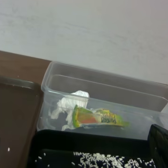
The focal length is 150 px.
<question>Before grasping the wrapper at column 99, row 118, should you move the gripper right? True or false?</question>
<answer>True.</answer>
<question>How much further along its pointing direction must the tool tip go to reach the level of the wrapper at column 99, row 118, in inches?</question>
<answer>It's 6.1 in.</answer>
